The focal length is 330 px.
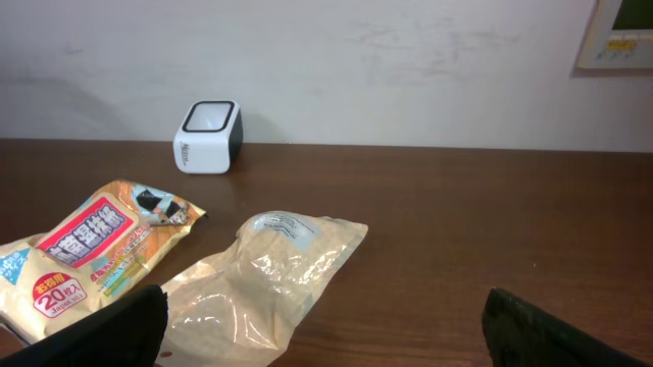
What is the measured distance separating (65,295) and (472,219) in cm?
42.8

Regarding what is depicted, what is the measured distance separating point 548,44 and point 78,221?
26.28 inches

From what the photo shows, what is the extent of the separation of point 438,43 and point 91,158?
642mm

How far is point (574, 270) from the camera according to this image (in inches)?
13.07

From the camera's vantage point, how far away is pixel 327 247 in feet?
1.090

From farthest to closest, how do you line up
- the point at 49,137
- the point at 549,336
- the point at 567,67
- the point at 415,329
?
the point at 49,137 > the point at 567,67 > the point at 415,329 > the point at 549,336

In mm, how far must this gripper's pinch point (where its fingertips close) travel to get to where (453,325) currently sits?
232

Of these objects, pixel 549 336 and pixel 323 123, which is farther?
pixel 323 123

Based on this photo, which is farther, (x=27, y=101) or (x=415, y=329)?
(x=27, y=101)

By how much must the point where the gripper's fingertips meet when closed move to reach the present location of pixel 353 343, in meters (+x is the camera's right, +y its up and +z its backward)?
(0.025, -0.096, -0.173)

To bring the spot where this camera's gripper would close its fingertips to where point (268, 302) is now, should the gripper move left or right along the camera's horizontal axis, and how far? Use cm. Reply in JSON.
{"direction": "left", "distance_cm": 4.8}

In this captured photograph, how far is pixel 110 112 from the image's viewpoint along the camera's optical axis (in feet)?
2.154

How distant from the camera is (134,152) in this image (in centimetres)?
62.4

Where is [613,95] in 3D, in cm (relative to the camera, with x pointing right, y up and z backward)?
(47.2, 14.1, -53.3)

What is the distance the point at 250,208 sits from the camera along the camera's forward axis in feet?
1.464

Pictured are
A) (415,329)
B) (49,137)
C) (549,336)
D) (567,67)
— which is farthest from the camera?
(49,137)

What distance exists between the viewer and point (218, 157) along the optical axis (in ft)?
1.706

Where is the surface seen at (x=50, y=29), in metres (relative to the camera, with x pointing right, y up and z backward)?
(-0.489, 0.274, -0.587)

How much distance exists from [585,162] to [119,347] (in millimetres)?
676

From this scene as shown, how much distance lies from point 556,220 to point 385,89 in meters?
0.323

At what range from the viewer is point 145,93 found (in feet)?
2.059

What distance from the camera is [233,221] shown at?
0.421m

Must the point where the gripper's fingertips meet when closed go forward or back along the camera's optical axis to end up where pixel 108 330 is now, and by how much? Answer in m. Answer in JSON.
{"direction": "back", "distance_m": 0.024}

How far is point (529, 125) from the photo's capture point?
0.575 metres

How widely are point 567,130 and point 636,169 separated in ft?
0.365

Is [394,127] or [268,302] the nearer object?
[268,302]

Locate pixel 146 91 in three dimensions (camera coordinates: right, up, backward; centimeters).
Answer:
(-33.6, 17.3, -62.5)
